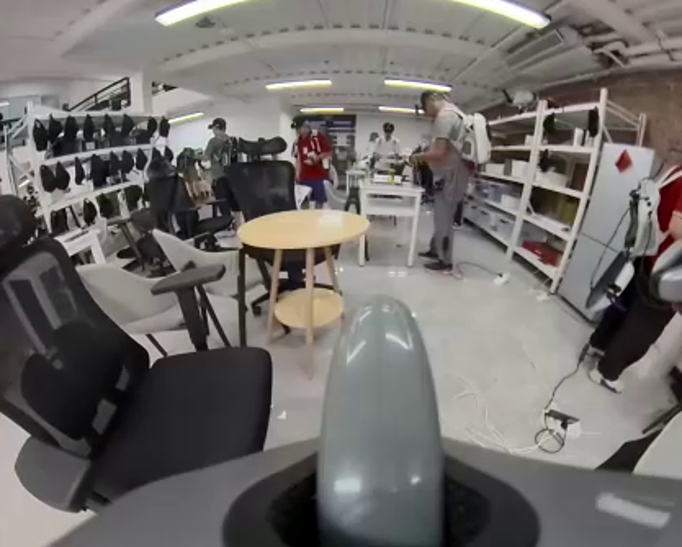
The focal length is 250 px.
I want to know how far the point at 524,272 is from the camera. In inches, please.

Roughly 95.7 inches

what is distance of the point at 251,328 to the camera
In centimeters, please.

Roughly 156.7 centimeters

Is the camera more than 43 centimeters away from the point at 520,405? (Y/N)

Y

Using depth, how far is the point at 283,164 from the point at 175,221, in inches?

Roughly 44.2 inches

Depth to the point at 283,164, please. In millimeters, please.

Roughly 1756 millimeters

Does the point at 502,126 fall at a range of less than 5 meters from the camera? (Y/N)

Y

